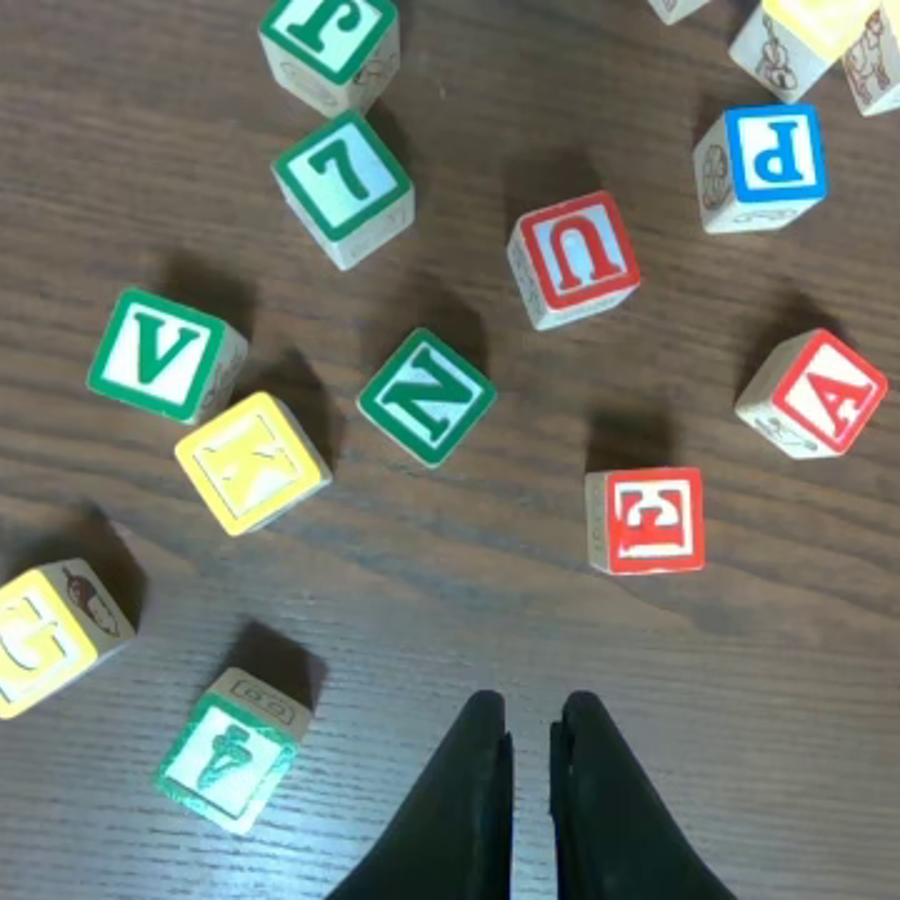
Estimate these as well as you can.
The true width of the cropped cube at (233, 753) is 0.029 m.
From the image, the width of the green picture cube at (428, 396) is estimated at 0.030 m.
